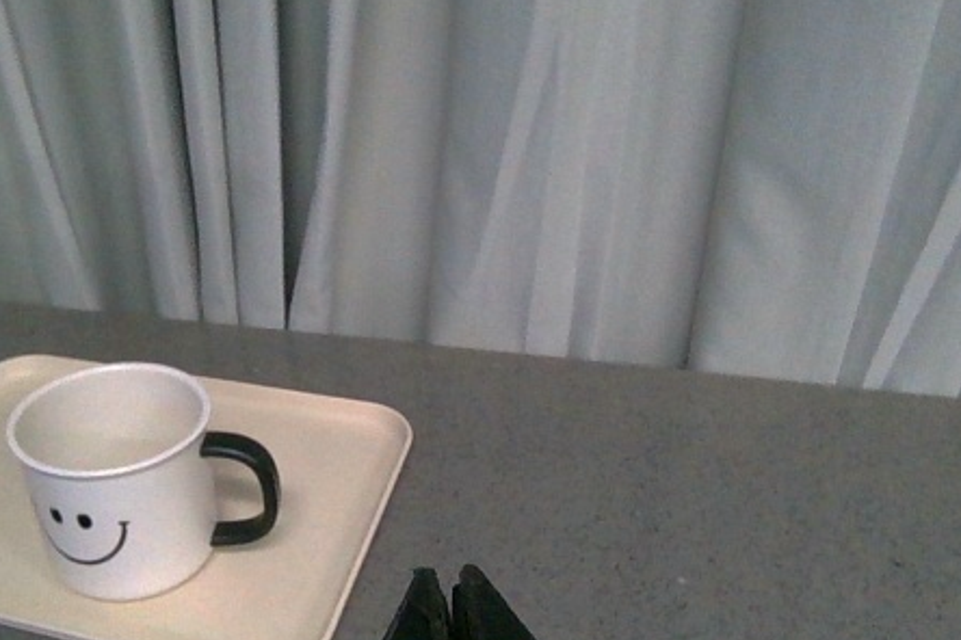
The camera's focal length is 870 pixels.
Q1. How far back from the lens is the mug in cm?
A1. 47.4

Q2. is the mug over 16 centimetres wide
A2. No

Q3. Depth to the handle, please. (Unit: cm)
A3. 42.0

